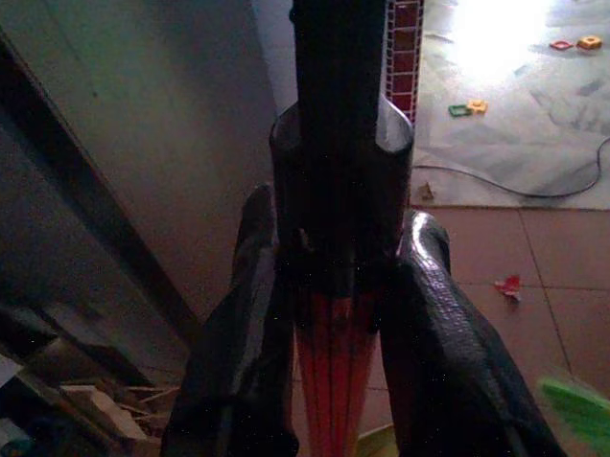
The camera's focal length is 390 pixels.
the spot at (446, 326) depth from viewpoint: 2.4 in.
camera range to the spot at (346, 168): 2.4 in.
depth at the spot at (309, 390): 4.4 in.
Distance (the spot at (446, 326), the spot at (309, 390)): 2.4 in.
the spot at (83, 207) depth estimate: 17.6 in.
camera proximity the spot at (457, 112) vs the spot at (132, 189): The spot at (132, 189).
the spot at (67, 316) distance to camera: 25.1 in.
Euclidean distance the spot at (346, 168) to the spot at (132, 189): 19.0 in.
